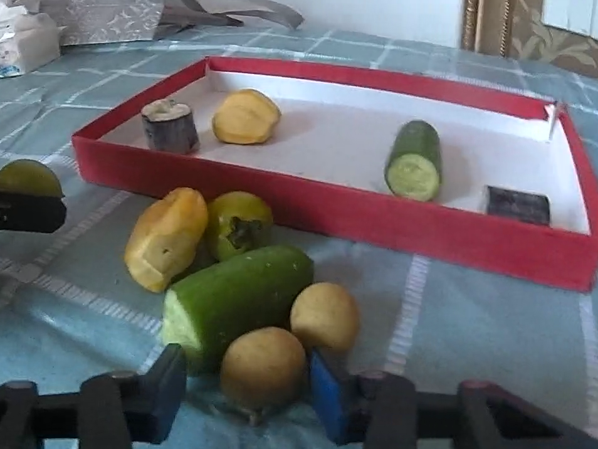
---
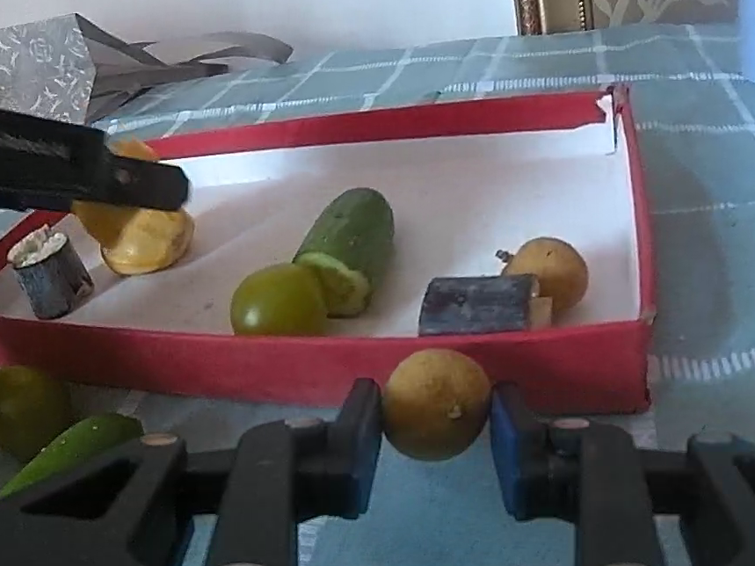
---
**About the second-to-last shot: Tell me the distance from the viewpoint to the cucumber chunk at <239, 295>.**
16.7 centimetres

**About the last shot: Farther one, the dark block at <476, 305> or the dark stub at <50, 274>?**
The dark stub

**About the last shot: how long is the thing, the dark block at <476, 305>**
3.8 centimetres

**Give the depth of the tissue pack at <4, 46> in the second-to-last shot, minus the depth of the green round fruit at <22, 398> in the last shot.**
34.9 centimetres

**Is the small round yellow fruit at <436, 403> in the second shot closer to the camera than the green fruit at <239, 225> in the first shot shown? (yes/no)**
Yes

